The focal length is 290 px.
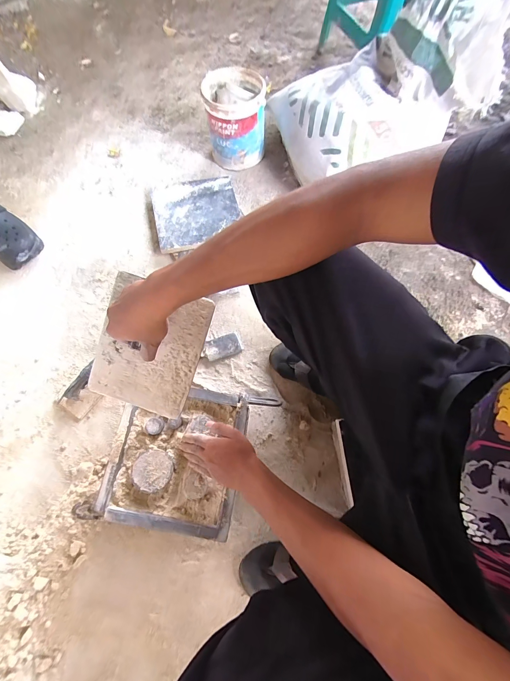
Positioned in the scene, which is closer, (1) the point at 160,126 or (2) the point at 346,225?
(2) the point at 346,225

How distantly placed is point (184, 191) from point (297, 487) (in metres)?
0.846

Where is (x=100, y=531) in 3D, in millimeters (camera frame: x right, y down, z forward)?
(-320, 394, 590)

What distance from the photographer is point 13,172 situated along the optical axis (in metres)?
0.896

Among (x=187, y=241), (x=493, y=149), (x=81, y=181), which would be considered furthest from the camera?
(x=81, y=181)

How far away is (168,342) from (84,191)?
0.711 meters

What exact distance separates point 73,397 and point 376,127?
3.283 feet

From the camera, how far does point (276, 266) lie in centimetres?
29.5

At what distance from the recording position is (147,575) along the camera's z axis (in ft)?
1.868

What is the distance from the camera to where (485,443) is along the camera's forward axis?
0.241 m

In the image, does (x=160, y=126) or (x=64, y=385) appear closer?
(x=64, y=385)

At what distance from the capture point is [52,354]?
70.9 centimetres

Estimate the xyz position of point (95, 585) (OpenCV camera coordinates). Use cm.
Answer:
(-31.4, 48.2, 56.3)

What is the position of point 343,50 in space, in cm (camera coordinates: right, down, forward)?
(35.7, -116.4, 114.6)

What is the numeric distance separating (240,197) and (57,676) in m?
1.156

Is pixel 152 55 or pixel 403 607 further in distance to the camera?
pixel 152 55

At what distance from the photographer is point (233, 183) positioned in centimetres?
88.9

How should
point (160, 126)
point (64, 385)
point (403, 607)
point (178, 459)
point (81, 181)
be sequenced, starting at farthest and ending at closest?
1. point (160, 126)
2. point (81, 181)
3. point (64, 385)
4. point (178, 459)
5. point (403, 607)

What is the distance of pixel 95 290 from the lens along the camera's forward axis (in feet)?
2.511

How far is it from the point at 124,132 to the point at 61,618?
1277mm

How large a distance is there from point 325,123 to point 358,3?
0.967m

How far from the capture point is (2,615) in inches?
20.59

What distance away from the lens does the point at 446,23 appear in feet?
2.173
